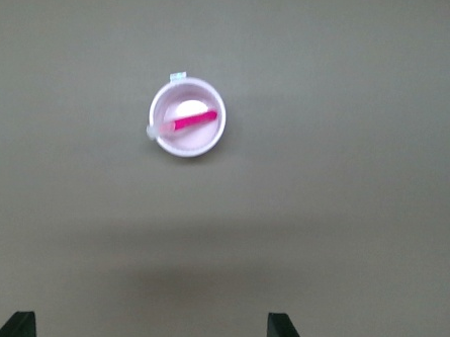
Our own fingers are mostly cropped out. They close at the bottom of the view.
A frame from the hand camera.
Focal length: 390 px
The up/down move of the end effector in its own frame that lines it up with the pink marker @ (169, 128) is 3.5 inches up.
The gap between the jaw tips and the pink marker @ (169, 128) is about 13.5 inches.
